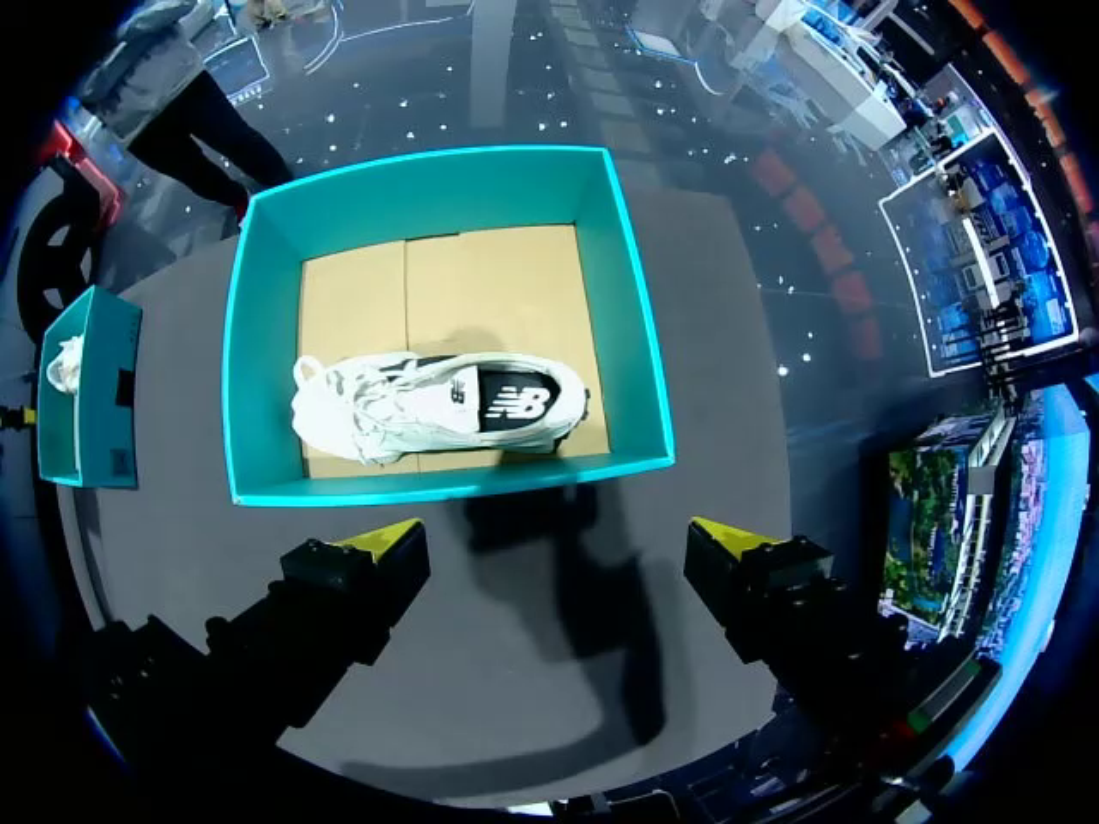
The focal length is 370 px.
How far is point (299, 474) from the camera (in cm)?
32.4
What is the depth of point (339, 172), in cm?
25.0
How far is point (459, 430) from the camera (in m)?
0.279
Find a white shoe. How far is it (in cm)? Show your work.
Location: (437, 402)
Opposite edges: (438, 358), (443, 452)
Size in pixels = sqrt((443 - 438)^2 + (452 - 358)^2) = 94 px
Physical size ≈ 7.7 cm
Depth = focal length * physical size / size in pixels = 370 * 7.7 / 94 = 30.3 cm
